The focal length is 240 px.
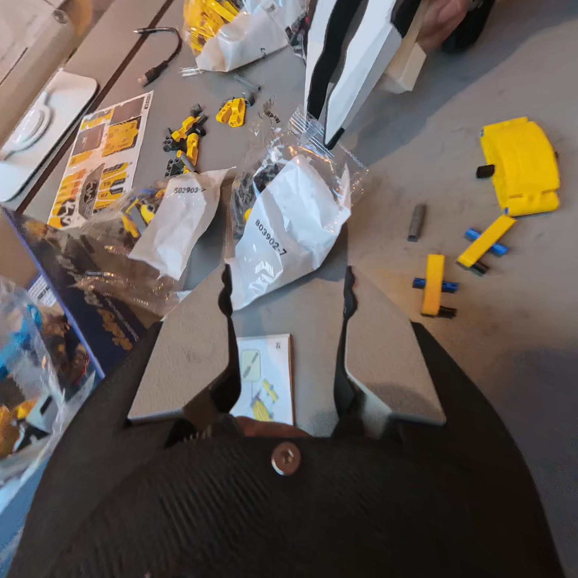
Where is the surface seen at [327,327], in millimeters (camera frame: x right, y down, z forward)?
(27, 27, 168)

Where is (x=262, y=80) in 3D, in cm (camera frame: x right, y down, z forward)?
(-2.9, -22.4, 26.2)

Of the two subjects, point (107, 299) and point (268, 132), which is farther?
point (107, 299)

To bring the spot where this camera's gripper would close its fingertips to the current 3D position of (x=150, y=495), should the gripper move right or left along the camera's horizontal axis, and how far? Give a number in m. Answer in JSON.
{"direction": "left", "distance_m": 0.025}

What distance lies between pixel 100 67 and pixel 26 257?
0.339 meters

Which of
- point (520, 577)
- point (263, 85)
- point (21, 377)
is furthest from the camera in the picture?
point (263, 85)

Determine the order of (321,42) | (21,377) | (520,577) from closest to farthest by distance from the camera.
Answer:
(520,577), (21,377), (321,42)

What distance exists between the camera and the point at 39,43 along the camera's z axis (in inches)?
10.73

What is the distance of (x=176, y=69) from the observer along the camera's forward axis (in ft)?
1.040

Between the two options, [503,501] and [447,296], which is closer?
[503,501]

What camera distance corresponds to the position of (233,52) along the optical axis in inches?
9.92

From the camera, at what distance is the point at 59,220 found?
0.975 ft

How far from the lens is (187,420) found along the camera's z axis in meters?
0.062

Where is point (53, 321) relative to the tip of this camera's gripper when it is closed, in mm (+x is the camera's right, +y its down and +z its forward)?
(-211, 44, 65)

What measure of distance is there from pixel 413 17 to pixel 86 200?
352 millimetres

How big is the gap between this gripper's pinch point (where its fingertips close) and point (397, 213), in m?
0.092

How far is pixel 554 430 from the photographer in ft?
0.396

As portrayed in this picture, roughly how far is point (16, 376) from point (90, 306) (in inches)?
2.39

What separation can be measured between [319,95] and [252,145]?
0.059 m

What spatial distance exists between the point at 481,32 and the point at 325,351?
286 mm

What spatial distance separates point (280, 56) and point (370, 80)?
0.185m

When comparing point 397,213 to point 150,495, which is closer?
point 150,495

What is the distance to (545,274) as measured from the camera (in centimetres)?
14.0

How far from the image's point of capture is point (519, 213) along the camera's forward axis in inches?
5.84

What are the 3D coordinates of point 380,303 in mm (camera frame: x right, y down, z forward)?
(38, 6, 101)

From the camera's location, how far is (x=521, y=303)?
0.457 ft

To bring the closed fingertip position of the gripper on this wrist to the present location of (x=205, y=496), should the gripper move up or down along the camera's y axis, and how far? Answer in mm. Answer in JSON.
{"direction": "down", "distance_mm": 53}
